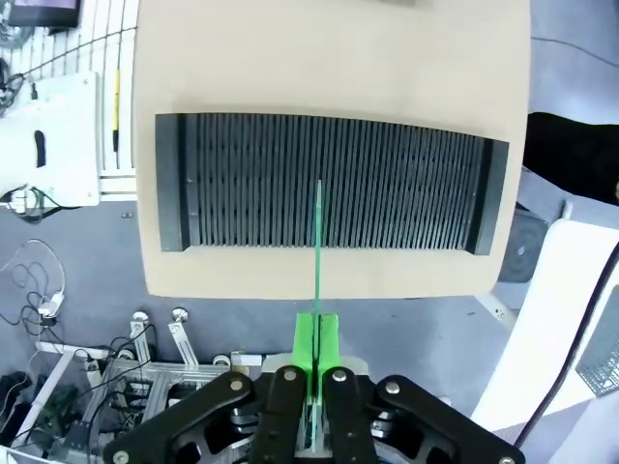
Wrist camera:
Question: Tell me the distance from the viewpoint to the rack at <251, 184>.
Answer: 0.44 m

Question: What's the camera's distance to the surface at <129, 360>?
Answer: 1.46 m

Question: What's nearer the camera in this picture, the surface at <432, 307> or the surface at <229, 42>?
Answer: the surface at <229, 42>

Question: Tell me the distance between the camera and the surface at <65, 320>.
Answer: 1.44 m

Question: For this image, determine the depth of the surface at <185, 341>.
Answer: 1.46 m

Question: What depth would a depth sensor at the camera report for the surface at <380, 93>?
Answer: 0.44 m

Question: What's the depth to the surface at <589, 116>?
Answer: 1.40 m

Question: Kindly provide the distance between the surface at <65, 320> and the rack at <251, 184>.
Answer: 1.62 m

